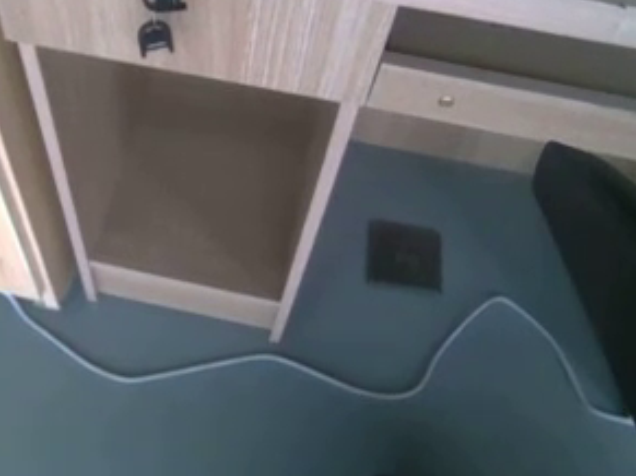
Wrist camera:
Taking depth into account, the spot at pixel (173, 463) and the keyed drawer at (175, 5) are 71.1 centimetres apart.
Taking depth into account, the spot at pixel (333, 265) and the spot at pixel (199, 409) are 31.2 centimetres apart.
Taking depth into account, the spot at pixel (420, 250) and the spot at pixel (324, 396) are 29.2 centimetres apart.
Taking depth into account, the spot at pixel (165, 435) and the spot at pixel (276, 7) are 70.1 centimetres apart.
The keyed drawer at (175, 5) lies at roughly 48.3 centimetres from the camera.
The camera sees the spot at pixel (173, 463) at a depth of 99.9 centimetres.
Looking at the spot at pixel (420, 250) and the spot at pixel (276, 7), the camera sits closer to the spot at pixel (276, 7).
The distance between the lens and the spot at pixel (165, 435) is 101.4 centimetres.
